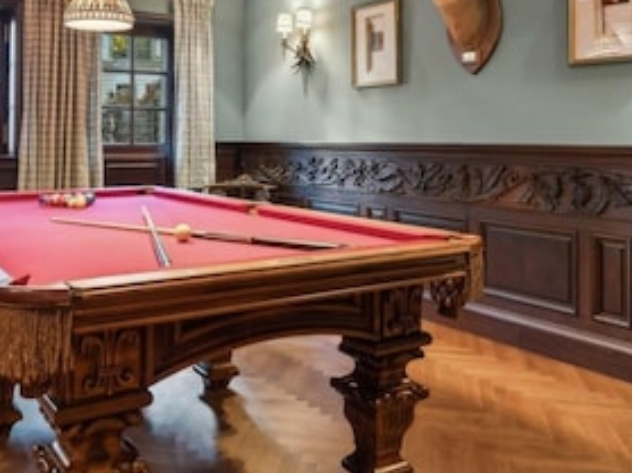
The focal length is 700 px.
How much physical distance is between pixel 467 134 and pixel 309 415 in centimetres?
208

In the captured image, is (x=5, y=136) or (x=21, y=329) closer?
(x=21, y=329)

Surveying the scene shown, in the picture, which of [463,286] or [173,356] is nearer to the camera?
[173,356]

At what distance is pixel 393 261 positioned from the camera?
2.11 m

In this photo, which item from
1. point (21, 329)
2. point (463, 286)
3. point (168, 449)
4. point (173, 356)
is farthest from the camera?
point (168, 449)

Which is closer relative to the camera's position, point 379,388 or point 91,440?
point 91,440

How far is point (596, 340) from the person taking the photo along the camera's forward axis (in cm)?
376

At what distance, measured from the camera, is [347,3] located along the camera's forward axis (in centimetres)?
519

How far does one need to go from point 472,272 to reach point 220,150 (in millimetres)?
4456

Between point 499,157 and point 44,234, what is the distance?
103 inches

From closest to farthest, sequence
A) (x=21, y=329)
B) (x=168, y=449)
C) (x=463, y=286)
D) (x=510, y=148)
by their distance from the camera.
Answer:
(x=21, y=329) → (x=463, y=286) → (x=168, y=449) → (x=510, y=148)

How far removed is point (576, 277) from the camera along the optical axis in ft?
12.6

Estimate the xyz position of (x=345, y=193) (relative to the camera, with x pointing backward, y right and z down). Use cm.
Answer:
(-528, 21, -34)

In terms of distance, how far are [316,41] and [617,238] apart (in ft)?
9.56

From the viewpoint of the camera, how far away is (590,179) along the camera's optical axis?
3.72m

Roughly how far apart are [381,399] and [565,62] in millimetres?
2270

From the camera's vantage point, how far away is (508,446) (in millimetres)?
2850

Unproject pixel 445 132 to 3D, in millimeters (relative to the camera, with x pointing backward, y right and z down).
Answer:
(-4477, 822, -682)

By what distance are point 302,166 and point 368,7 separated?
145cm

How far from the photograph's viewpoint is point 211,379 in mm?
3346

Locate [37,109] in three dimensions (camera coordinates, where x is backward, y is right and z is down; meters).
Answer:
(-5.29, -2.19, -1.00)

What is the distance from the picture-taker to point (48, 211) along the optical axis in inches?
134

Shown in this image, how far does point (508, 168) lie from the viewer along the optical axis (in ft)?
13.4
